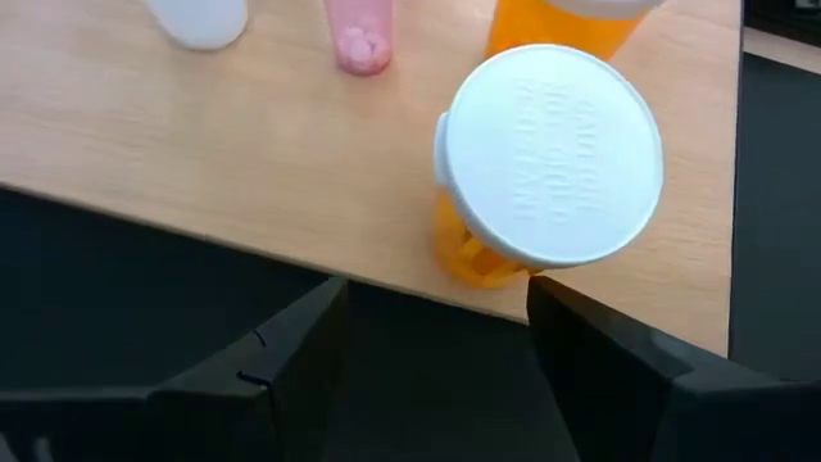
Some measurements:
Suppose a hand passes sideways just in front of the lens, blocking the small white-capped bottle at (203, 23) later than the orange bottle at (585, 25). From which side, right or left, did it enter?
Right
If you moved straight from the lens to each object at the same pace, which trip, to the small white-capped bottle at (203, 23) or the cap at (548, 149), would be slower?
The small white-capped bottle
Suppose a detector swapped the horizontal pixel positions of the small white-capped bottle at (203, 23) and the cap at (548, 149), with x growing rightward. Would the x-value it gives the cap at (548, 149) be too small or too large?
Too small
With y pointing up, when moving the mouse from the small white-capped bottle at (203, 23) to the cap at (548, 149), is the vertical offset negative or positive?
Negative
